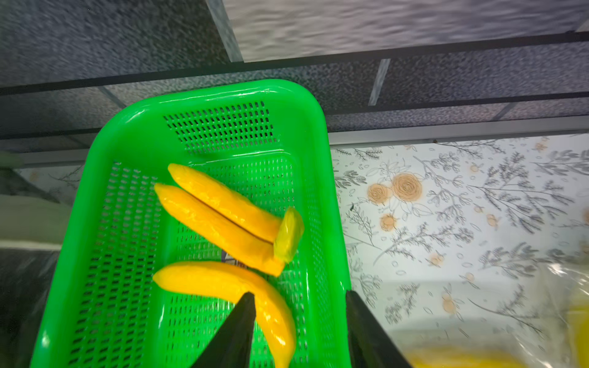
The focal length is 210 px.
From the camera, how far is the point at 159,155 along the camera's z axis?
27.6 cm

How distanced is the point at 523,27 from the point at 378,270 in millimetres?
277

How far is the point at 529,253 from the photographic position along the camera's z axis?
24.3 cm

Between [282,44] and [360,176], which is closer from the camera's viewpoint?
[282,44]

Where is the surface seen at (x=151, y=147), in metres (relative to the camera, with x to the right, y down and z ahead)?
(-0.185, -0.046, 0.262)

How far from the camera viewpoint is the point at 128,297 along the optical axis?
0.231 metres

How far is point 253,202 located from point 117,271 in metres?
0.164

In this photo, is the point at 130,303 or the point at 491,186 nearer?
the point at 130,303

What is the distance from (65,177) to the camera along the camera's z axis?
0.328m

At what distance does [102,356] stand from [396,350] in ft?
0.926

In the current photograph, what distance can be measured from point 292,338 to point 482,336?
205 mm

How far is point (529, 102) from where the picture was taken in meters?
0.296

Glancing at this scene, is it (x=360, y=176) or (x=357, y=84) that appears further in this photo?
(x=360, y=176)

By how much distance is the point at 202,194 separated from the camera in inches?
9.75

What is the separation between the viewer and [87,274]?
198mm

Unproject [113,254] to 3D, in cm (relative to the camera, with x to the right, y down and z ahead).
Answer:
(-19.8, 7.0, 22.3)

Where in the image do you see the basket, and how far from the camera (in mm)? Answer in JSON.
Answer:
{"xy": [318, 143], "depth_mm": 201}

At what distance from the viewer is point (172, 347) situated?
0.241 m
